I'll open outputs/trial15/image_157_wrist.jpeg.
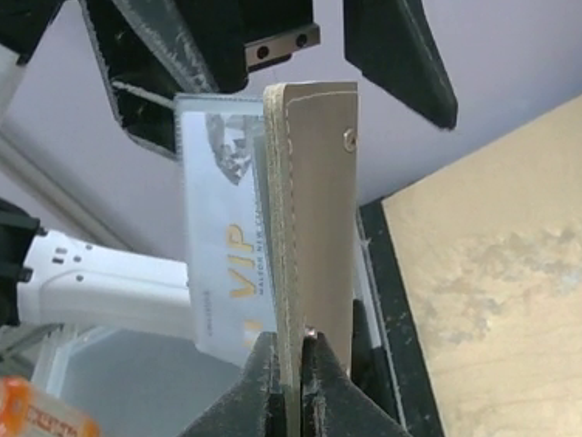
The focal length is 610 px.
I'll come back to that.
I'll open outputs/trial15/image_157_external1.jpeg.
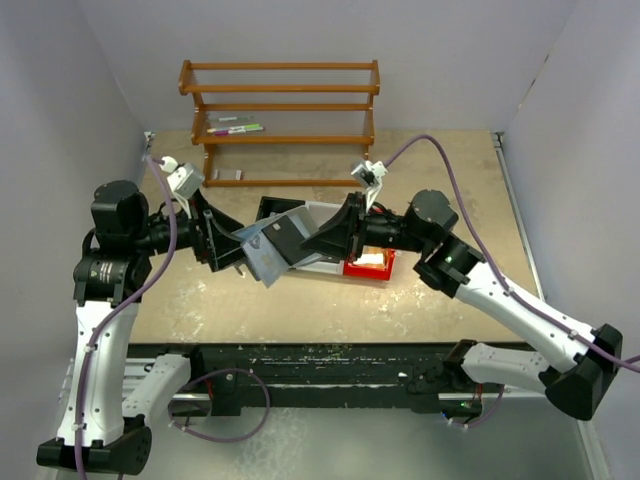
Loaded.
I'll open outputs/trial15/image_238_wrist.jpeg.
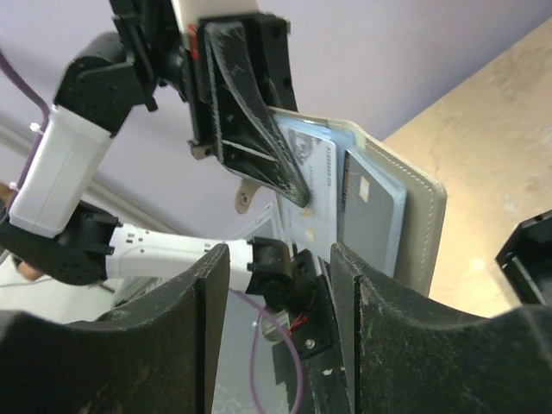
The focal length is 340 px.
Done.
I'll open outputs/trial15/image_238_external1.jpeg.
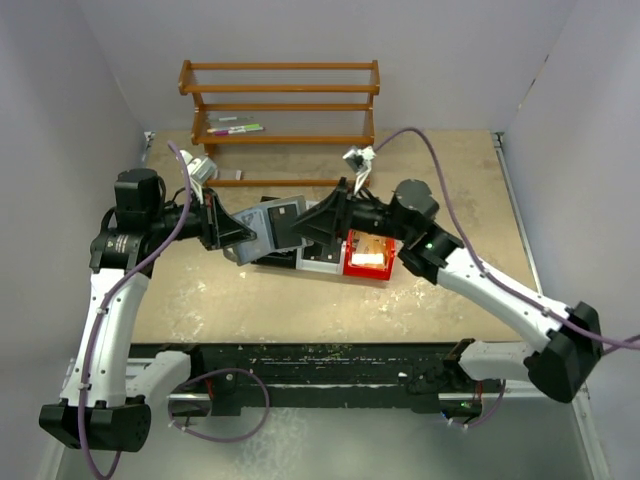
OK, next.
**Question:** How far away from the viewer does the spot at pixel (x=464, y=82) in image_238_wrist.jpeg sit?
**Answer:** ~24.9 inches

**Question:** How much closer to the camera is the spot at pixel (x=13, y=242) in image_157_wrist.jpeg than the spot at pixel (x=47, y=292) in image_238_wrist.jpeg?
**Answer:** 81.4 inches

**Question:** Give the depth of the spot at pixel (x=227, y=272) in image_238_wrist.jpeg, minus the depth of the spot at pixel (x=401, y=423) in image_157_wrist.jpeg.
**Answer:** -16.0 inches

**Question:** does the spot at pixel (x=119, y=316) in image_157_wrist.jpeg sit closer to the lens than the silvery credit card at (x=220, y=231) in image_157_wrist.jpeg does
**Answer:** nope

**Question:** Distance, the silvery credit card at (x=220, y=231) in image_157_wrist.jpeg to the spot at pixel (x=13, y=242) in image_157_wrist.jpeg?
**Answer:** ~13.0 inches

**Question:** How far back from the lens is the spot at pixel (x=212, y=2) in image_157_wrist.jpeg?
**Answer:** ~9.8 inches

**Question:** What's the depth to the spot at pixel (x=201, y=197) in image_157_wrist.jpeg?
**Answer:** ~8.0 inches

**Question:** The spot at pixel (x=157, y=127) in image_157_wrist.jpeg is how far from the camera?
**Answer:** ~9.6 inches

